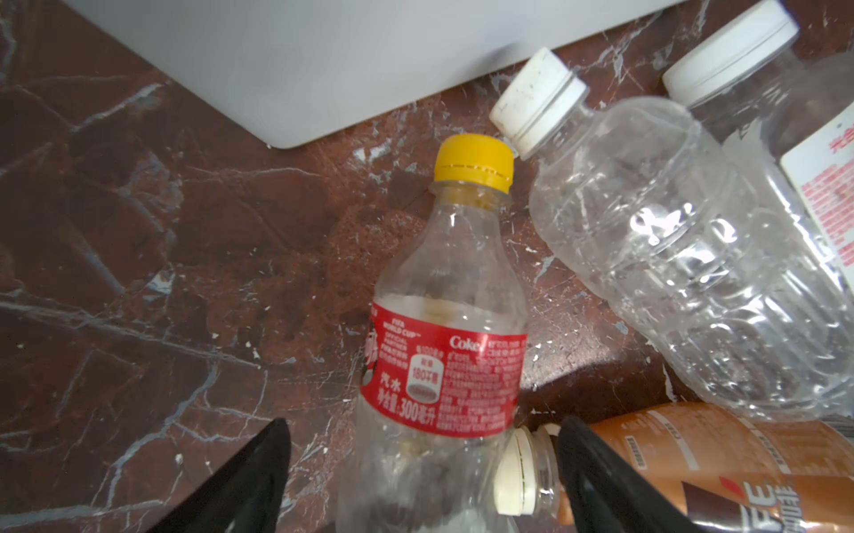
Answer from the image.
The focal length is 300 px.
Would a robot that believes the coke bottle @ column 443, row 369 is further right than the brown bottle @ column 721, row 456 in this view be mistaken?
Yes.
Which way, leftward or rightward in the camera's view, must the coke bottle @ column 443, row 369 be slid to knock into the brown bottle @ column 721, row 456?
Rightward.
